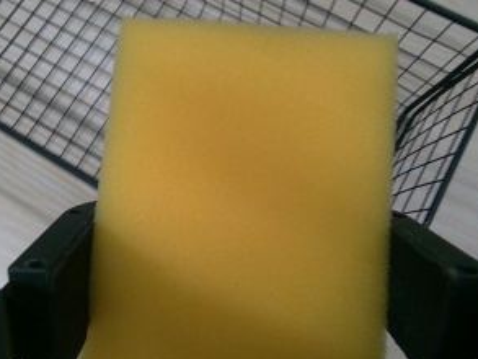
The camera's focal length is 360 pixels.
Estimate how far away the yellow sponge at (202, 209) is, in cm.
8.3
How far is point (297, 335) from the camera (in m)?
0.077
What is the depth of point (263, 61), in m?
0.082
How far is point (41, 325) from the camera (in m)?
0.066
